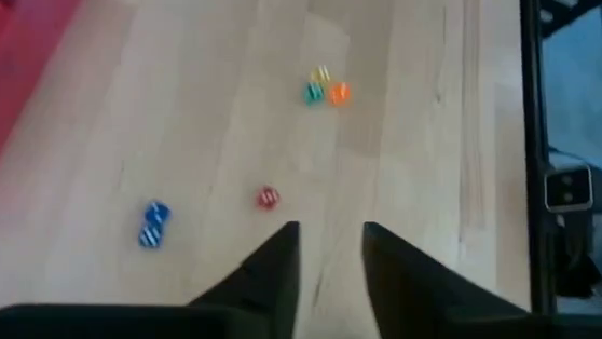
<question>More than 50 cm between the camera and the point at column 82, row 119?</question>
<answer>No.</answer>
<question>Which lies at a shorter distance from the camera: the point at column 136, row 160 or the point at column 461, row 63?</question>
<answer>point at column 136, row 160</answer>
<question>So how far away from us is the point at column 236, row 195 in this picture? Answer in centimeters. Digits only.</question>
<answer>26.8</answer>
